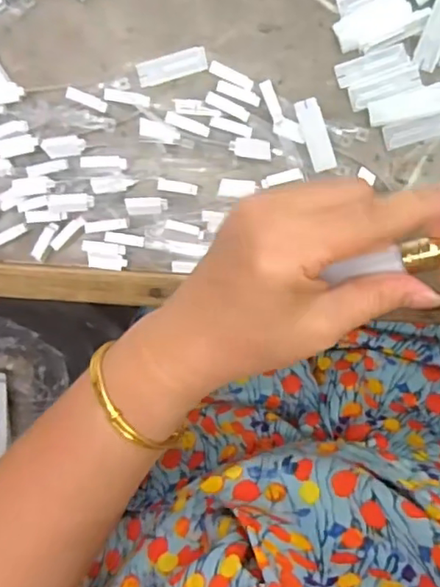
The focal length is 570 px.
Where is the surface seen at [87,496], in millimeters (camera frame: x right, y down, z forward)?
(-60, 94, 269)

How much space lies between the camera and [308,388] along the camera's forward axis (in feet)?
1.245

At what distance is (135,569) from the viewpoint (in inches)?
12.86

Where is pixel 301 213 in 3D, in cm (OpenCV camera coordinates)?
(3.2, -3.0, 21.5)

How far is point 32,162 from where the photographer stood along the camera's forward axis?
0.364m

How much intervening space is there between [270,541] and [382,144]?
22.5 cm

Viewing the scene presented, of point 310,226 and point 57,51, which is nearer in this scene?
point 310,226

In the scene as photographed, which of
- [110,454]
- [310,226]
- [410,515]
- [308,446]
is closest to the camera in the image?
[310,226]

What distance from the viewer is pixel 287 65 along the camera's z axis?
0.335 meters

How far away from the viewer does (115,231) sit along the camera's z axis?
354 mm

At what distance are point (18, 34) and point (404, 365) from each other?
0.322 m

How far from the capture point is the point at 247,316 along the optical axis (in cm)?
22.5

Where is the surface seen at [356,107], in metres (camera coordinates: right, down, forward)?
(0.081, -0.108, 0.328)

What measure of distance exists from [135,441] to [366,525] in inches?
4.47

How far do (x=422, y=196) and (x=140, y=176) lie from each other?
7.16 inches

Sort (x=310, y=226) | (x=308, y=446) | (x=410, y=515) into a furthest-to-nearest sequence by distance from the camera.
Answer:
(x=308, y=446)
(x=410, y=515)
(x=310, y=226)

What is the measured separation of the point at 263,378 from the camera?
0.401 meters

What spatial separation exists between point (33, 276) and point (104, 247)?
45 millimetres

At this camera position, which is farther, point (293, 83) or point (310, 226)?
point (293, 83)

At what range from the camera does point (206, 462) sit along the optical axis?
0.381 meters

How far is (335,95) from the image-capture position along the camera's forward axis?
331 millimetres

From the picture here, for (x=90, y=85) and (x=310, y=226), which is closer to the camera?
(x=310, y=226)

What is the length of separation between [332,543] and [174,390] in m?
0.105
